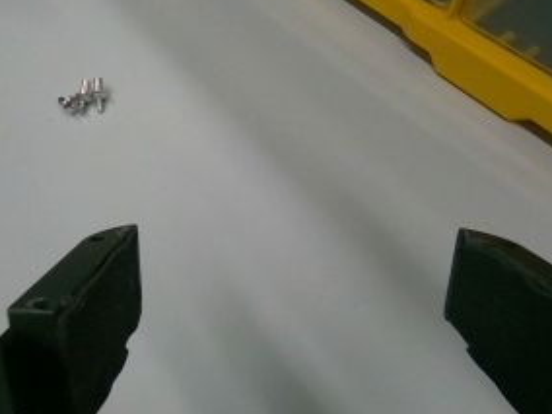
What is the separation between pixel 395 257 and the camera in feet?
0.616

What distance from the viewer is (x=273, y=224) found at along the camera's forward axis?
195 millimetres

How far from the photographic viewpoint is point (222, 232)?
0.630 ft

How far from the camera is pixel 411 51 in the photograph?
260 millimetres

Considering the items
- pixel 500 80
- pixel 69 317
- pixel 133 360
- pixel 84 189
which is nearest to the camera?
pixel 69 317

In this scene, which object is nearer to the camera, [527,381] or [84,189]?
[527,381]

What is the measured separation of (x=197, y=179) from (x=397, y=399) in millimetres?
129

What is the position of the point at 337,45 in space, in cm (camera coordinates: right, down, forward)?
(3.7, -9.8, 26.2)

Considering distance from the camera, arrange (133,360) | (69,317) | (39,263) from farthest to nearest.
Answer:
1. (39,263)
2. (133,360)
3. (69,317)

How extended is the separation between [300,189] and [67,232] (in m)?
0.111

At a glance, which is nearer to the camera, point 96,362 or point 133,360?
point 96,362

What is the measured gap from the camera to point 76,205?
0.650 feet

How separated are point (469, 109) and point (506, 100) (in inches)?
0.70

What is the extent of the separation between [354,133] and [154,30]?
0.147 meters

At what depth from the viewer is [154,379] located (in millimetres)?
157

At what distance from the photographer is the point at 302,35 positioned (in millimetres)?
267

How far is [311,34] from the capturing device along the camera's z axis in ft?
0.878

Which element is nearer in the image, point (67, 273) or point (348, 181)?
point (67, 273)

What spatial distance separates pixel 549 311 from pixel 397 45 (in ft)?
0.737

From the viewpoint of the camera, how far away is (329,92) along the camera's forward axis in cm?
24.0

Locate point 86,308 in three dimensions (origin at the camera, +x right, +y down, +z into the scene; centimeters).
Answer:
(-3.2, 1.7, 7.0)

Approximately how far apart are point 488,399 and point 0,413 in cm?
16.3

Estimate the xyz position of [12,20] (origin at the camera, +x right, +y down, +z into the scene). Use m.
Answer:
(-0.176, -0.125, 0.273)
